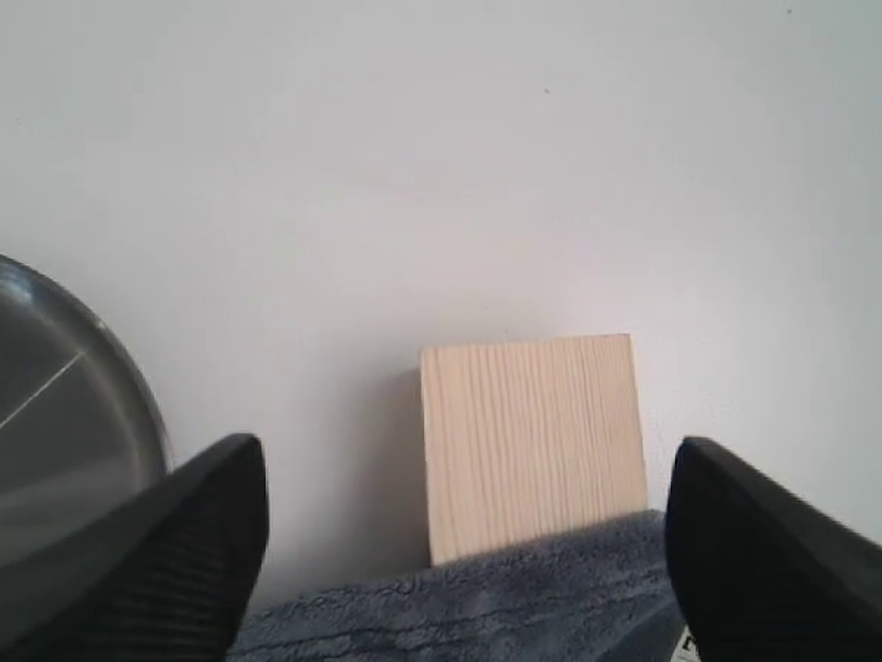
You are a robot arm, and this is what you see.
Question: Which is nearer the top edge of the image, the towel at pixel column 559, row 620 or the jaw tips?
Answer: The jaw tips are closer to the top edge than the towel at pixel column 559, row 620.

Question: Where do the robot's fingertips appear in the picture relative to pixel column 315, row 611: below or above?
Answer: In the picture, the robot's fingertips are above pixel column 315, row 611.

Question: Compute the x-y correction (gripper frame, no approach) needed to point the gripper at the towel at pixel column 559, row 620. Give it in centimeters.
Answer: The alignment correction needed for the towel at pixel column 559, row 620 in the gripper's own frame is 3.4cm to the right and 10.8cm down.

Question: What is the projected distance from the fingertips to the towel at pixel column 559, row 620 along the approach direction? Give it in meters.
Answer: The forward distance from the fingertips along the gripper's pointing direction to the towel at pixel column 559, row 620 is 0.095m.

